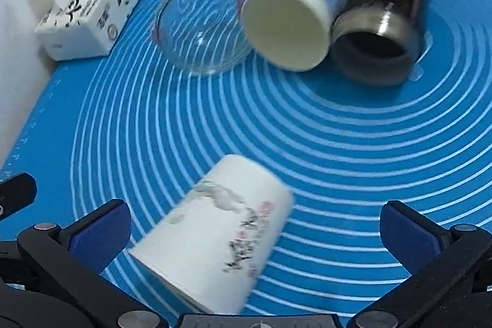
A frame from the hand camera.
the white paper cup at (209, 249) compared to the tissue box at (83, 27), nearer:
The white paper cup.
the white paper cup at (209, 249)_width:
6 centimeters.
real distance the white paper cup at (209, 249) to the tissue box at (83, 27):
29 centimeters.
